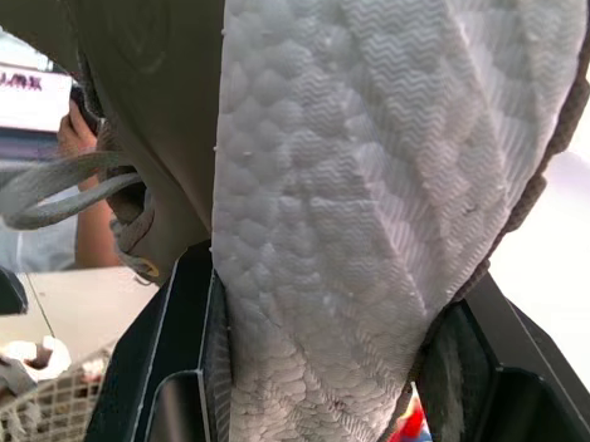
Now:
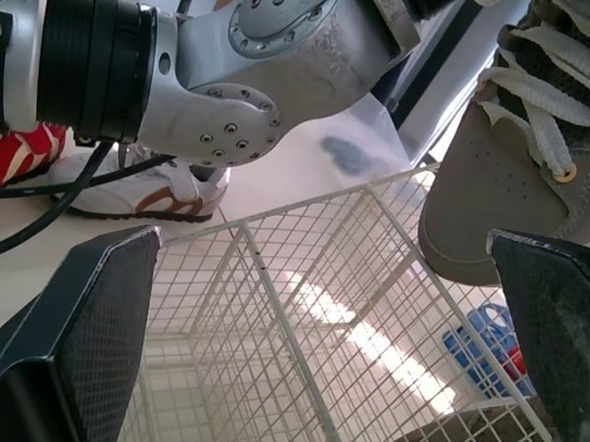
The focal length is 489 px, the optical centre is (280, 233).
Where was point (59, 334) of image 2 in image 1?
on the gripper
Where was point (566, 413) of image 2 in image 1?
on the gripper
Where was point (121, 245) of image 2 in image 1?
on the gripper
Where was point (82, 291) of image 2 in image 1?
on the gripper
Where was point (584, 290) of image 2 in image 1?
on the gripper
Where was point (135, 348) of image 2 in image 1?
on the gripper
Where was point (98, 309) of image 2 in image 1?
on the gripper
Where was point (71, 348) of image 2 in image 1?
on the gripper
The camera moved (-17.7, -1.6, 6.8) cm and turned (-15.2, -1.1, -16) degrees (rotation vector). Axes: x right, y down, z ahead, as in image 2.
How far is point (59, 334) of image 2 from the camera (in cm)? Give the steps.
Match in image 1: it moves with the camera, so can't triangulate
Depth by eye ≈ 6.0 cm
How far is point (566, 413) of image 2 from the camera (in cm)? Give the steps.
Match in image 1: it moves with the camera, so can't triangulate
Depth by eye ≈ 7.5 cm
